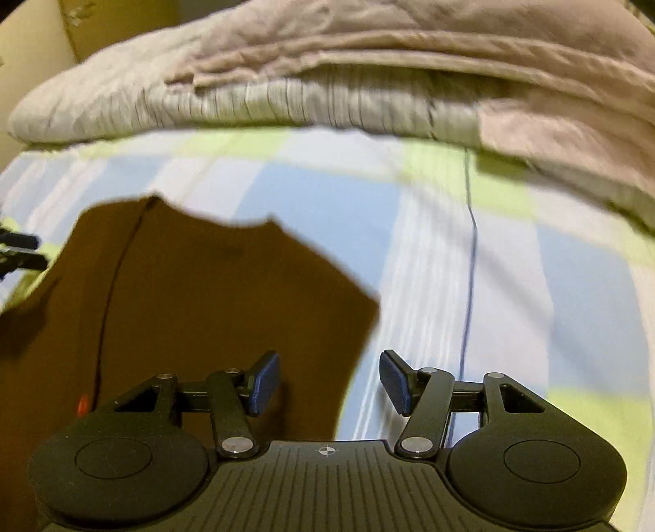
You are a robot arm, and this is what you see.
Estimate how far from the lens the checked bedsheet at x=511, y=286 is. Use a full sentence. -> The camera's distance to the checked bedsheet at x=511, y=286 comes out to 22.3cm.
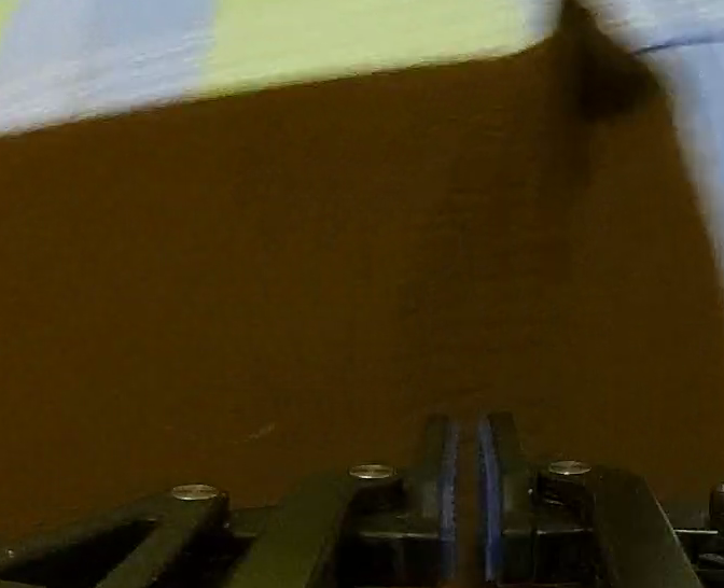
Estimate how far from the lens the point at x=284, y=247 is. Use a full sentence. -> The camera's distance to the point at x=284, y=247 comes out to 25.9cm.
